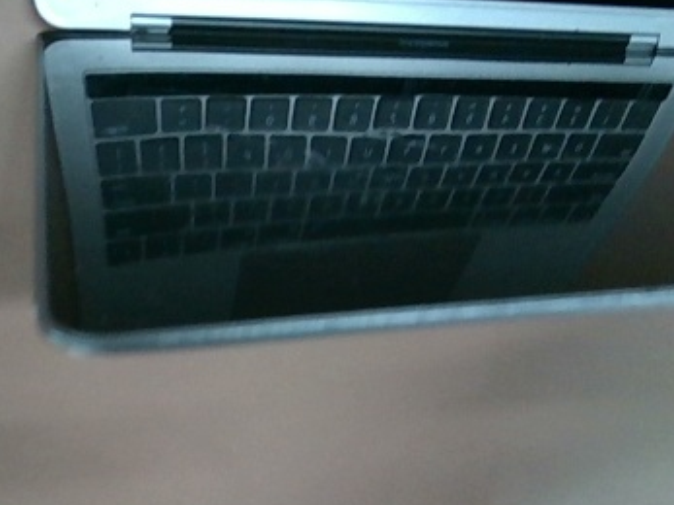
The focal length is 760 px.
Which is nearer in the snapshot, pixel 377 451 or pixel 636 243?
pixel 636 243

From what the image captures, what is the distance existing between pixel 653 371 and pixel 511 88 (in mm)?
237

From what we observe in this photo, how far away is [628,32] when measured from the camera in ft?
1.154

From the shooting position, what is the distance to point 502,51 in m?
0.332

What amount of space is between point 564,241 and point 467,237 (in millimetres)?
20

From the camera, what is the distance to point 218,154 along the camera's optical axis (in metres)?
0.175

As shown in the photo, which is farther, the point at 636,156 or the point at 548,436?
the point at 548,436

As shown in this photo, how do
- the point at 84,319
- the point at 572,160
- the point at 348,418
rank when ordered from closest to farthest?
the point at 84,319
the point at 572,160
the point at 348,418

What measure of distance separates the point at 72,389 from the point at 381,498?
173mm

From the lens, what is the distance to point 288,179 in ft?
0.543

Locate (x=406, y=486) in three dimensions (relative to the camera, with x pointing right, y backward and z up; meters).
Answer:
(0.037, -0.396, -0.125)

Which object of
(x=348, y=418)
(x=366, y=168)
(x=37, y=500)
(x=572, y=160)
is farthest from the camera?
(x=348, y=418)

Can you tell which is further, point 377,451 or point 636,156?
point 377,451

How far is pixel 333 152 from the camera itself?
18.5 centimetres

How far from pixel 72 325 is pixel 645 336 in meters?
0.379

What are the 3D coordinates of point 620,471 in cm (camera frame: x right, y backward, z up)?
(16.7, -44.7, -13.0)

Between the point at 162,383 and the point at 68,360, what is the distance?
4.2 centimetres

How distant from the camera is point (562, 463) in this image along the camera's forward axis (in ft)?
1.409

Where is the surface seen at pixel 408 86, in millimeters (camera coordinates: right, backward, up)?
(23, -253, 53)

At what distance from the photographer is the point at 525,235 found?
5.98 inches

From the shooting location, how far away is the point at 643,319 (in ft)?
1.366

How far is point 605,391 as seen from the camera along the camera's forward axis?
0.423m
